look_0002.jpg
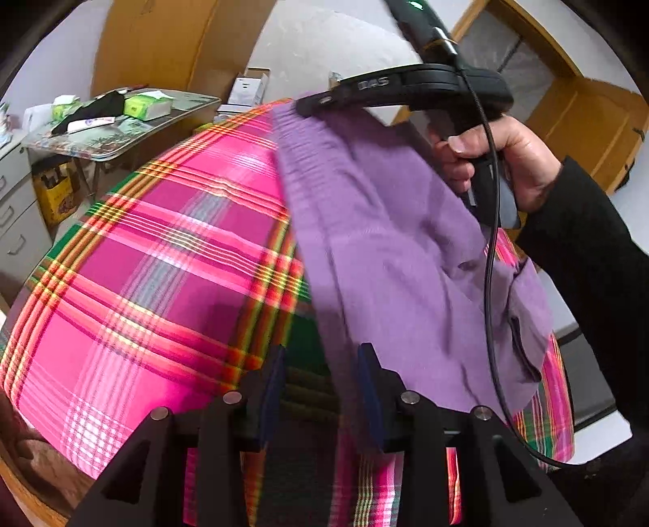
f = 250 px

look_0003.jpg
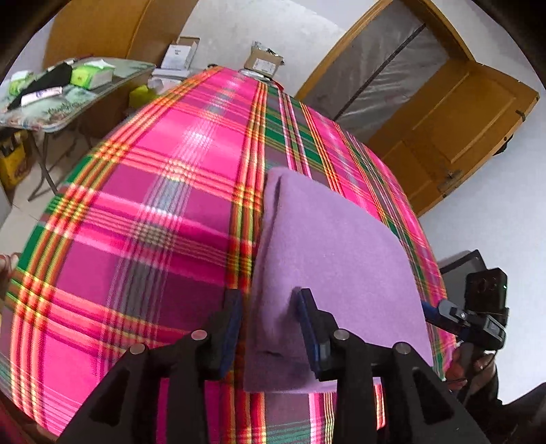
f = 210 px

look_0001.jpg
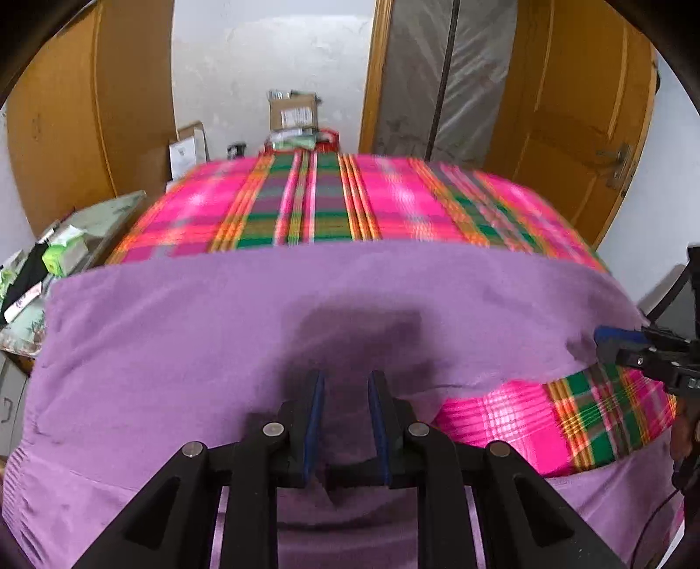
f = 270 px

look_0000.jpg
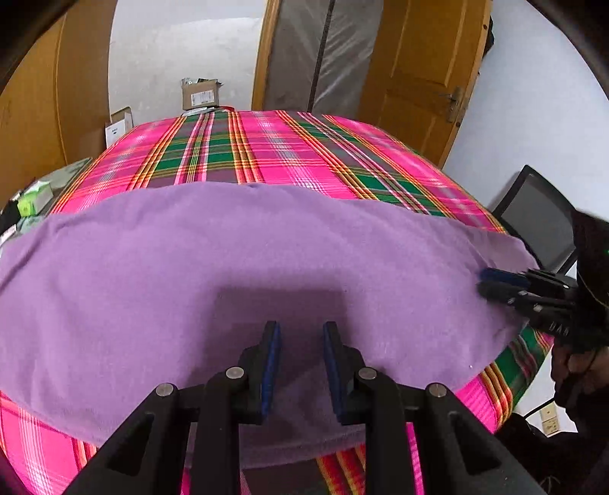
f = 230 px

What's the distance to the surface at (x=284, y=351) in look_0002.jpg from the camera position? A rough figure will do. 0.11 meters
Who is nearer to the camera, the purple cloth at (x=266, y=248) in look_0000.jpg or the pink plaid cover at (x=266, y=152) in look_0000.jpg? the purple cloth
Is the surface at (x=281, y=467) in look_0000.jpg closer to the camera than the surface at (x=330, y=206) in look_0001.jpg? yes
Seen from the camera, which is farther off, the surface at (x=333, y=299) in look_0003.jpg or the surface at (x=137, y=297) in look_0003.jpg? the surface at (x=333, y=299) in look_0003.jpg
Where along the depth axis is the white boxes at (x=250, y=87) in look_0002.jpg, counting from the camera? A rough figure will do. 1.04 meters
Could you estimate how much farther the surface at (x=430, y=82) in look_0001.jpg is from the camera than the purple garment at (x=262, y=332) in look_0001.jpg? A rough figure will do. 0.89 meters
